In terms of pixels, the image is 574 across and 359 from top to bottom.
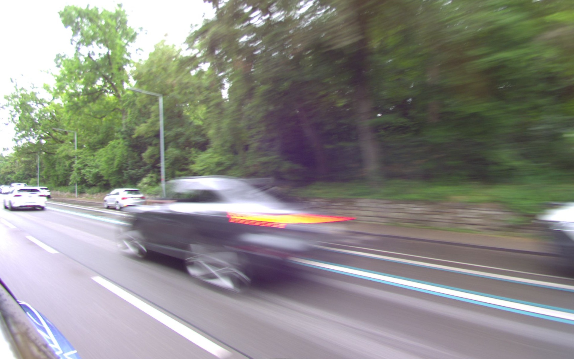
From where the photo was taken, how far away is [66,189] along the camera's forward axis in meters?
44.0

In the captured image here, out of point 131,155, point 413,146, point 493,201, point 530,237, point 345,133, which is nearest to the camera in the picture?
point 530,237

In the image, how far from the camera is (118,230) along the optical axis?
10340mm

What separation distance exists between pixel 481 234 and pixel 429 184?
324 centimetres

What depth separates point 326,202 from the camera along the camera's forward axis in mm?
3460

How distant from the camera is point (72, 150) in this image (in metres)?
36.5

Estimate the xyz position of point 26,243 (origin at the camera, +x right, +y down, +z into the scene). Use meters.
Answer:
(-6.51, 1.61, 7.59)

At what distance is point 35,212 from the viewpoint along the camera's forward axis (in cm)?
1747

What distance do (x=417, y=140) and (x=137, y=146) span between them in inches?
939

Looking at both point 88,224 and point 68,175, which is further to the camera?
point 68,175

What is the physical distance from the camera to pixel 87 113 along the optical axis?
138ft

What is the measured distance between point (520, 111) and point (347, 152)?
10.4 metres

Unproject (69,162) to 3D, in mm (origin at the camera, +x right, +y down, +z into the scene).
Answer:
(-26683, -1901, 37385)

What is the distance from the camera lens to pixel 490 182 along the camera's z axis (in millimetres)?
10931

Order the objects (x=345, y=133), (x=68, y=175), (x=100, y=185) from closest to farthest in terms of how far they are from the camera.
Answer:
(x=345, y=133) → (x=100, y=185) → (x=68, y=175)

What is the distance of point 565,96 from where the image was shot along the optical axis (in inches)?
688

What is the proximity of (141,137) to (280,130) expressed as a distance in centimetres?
1530

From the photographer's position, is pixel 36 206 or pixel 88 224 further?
pixel 36 206

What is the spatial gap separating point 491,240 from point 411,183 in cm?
438

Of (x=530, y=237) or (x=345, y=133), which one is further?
(x=345, y=133)

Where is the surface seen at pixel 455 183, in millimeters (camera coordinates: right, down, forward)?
(6593, 185, 11387)

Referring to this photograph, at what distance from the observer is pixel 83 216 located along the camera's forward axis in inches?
612

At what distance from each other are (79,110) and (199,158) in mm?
27665
